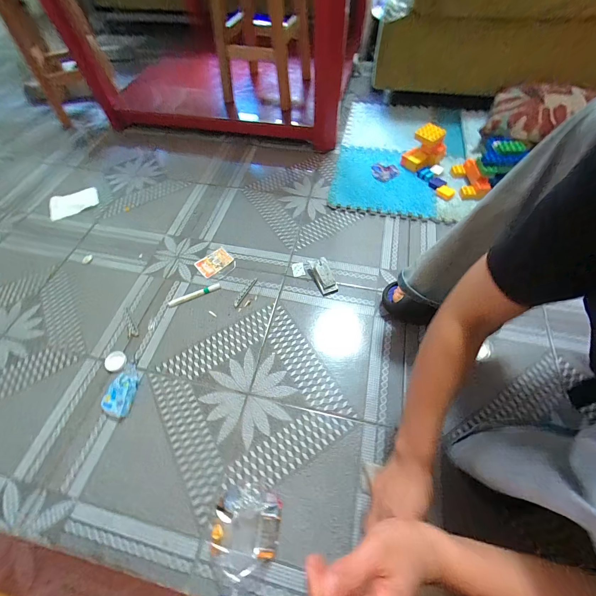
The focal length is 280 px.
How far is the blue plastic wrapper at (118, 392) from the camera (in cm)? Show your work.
Endpoints: (134, 365), (112, 418)
Physical span ≈ 11.6 cm
Span in the image = √((134 − 112)² + (418 − 365)²) = 57 px
Distance from the camera = focal length × physical span ÷ span in the image = 280 × 11.6 ÷ 57 = 57.0 cm
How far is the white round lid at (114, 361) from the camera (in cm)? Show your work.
Endpoints: (104, 361), (126, 361)
Physical span ≈ 4.9 cm
Span in the image = 126 − 104 = 22 px
Distance from the camera = focal length × physical span ÷ span in the image = 280 × 4.9 ÷ 22 = 62.4 cm
